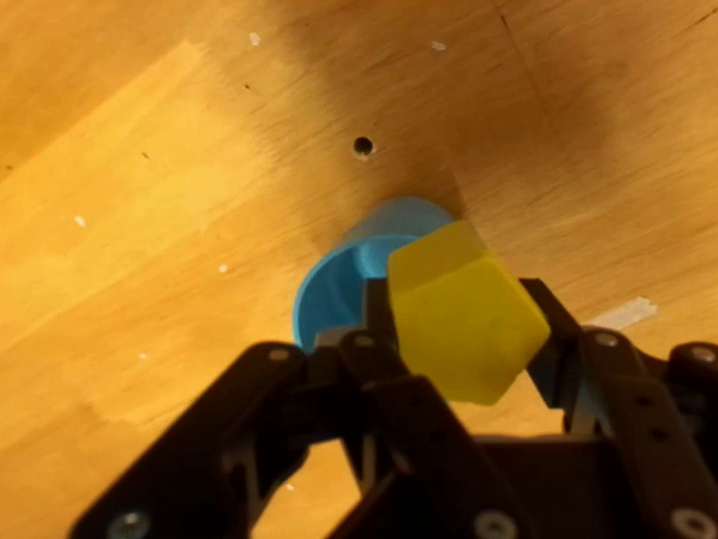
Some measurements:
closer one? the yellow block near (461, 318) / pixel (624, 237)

It looks like the yellow block near (461, 318) is nearer.

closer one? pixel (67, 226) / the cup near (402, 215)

It looks like the cup near (402, 215) is nearer.

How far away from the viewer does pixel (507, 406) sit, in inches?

Depth: 12.4in.

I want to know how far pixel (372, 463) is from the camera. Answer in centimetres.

I'd say 10.3cm.

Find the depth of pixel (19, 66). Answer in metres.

Somewhere near 0.286m.

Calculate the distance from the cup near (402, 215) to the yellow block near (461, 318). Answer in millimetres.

Around 104mm.

